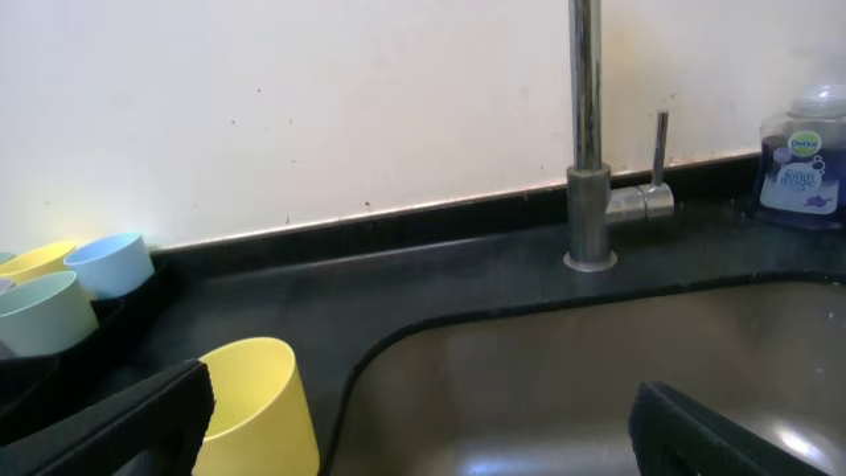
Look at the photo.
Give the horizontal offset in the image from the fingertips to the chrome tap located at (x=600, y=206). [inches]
right: 6.2in
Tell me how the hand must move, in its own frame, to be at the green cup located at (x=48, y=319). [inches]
left: 13.4in / down: 6.6in / forward: 9.1in
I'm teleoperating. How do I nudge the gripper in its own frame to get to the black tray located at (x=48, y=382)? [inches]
left: 12.2in / down: 7.6in / forward: 7.1in
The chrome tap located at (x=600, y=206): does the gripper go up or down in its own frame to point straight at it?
down
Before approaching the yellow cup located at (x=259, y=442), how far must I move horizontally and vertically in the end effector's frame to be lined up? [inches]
left: 3.2in / down: 4.5in
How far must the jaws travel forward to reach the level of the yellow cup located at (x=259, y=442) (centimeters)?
7.1cm
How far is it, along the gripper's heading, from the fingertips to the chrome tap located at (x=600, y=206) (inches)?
11.7in
